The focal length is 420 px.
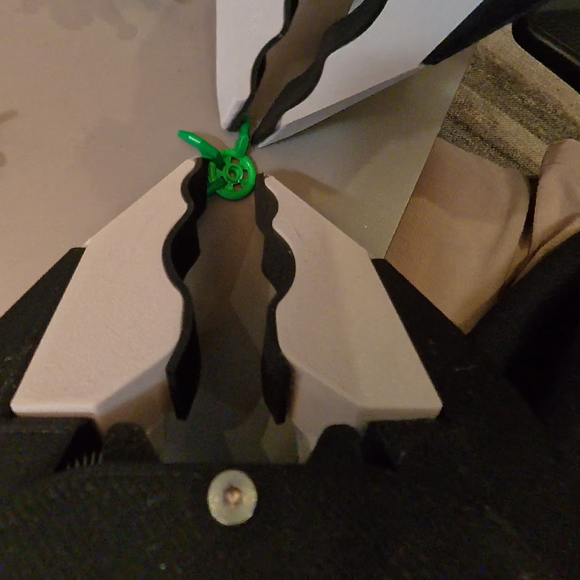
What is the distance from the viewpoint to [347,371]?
0.245ft

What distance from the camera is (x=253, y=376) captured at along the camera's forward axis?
14.7 centimetres

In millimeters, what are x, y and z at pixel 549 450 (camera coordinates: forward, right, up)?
(69, 36, -21)

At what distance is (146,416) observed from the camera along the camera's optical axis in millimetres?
71

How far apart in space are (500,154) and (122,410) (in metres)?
1.28

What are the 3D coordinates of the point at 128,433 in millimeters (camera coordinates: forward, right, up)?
(62, -24, -20)

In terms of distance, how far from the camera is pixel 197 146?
5.31 inches

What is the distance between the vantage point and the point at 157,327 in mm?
77

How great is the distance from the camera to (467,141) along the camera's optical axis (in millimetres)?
1104

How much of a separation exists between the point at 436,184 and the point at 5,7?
22.4cm

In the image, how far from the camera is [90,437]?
64 millimetres

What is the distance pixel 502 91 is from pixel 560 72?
42.34 inches

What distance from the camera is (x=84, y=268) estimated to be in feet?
0.28

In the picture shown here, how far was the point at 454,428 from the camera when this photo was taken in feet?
0.23

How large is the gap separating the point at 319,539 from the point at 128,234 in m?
0.07

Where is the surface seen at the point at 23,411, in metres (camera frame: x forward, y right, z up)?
(0.063, -0.041, -0.018)
